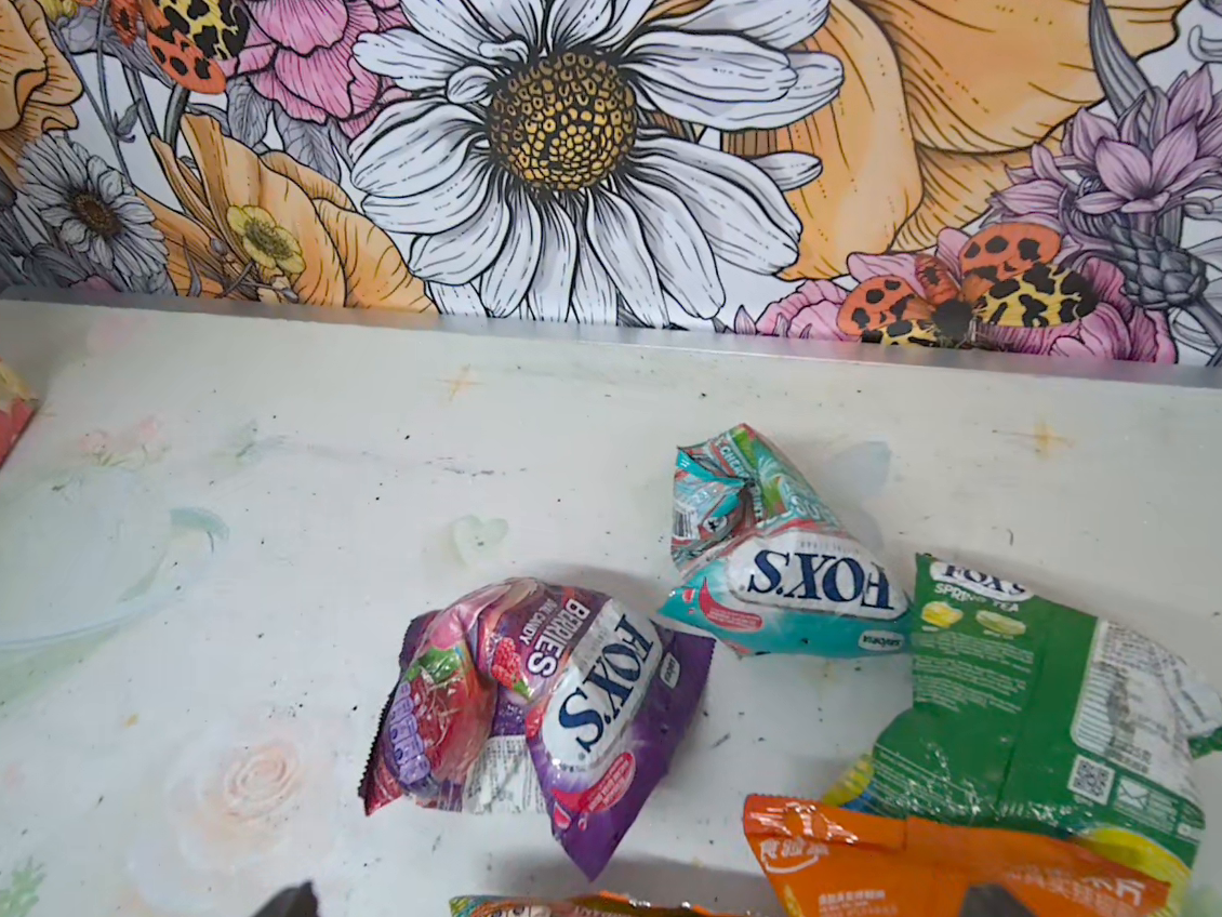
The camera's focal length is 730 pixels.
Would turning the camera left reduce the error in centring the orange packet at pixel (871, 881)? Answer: no
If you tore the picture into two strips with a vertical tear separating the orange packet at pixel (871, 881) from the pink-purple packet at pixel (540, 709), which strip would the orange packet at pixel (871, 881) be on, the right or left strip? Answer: right
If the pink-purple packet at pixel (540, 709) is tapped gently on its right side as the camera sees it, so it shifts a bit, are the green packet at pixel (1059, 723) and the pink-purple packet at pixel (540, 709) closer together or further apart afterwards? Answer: further apart
